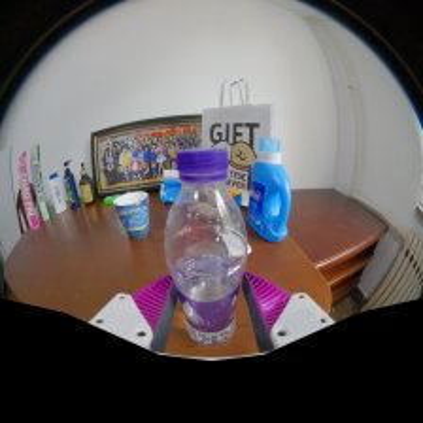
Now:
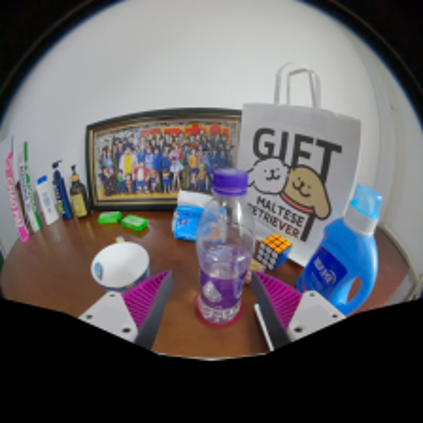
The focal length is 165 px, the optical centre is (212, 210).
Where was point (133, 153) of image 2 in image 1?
[129, 151]
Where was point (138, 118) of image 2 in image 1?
[131, 125]
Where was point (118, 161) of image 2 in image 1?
[117, 158]
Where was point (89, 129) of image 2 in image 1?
[93, 135]
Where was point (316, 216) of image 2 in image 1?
[251, 169]
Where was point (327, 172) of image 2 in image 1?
[253, 141]
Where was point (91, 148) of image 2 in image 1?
[95, 150]
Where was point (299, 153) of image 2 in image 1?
[236, 134]
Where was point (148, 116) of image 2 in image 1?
[138, 124]
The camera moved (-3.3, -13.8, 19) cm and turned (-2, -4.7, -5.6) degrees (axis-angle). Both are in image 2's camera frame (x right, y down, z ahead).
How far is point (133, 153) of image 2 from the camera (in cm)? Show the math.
Same point in image 1: (129, 151)
Lens distortion: too large to triangulate
Estimated depth ≈ 49.5 cm
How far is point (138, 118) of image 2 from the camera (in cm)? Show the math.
Same point in image 1: (131, 125)
Lens distortion: too large to triangulate
Estimated depth ≈ 44.4 cm
